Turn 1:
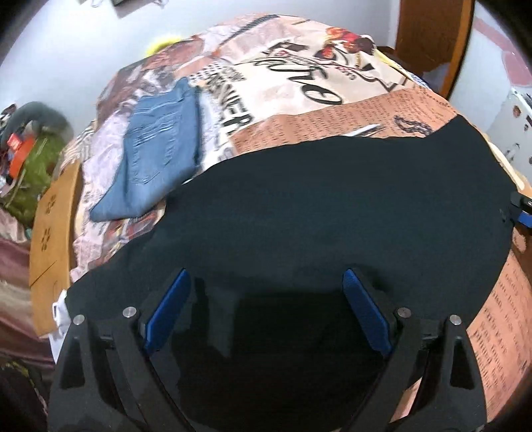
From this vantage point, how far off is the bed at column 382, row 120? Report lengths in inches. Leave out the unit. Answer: 10.0
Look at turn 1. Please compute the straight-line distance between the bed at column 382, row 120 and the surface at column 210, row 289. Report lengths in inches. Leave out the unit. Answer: 12.5
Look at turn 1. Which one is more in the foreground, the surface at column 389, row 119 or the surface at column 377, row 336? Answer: surface at column 377, row 336
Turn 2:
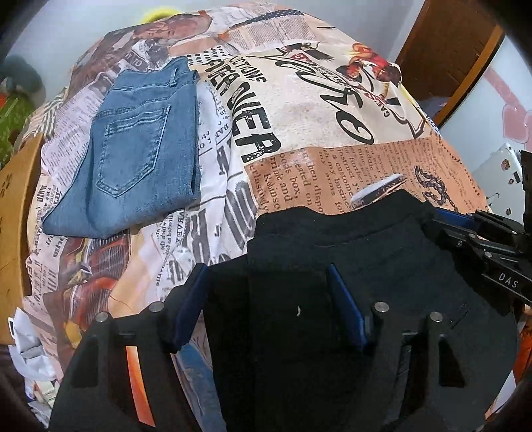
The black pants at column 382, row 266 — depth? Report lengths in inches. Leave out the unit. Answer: 5.0
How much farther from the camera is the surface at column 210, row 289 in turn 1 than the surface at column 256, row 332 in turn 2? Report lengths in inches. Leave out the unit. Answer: 1.0
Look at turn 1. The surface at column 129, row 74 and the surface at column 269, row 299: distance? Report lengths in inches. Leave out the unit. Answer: 27.3
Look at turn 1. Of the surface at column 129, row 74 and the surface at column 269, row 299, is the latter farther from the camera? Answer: No.
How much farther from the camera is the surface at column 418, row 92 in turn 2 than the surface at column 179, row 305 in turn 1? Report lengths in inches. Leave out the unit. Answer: 47.7
